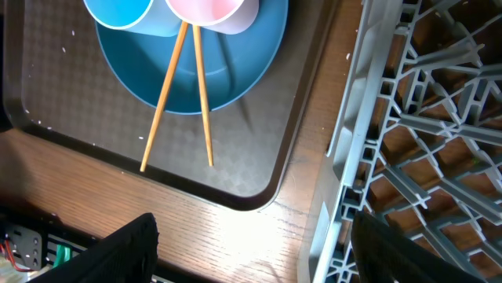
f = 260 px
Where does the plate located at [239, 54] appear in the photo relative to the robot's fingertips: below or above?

above

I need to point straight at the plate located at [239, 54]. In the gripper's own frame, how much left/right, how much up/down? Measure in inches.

left 0.5 in; up 1.6 in

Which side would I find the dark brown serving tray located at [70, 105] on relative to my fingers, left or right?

left

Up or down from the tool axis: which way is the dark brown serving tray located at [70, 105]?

down

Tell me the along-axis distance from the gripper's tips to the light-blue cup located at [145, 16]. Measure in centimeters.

16.3 cm

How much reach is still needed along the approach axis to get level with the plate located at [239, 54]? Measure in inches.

8.8 in

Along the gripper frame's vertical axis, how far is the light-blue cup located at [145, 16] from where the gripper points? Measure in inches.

up 3.0 in

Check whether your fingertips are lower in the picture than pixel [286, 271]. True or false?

false

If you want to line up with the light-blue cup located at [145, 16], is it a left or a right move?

left

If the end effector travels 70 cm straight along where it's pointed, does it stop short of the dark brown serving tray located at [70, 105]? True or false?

false

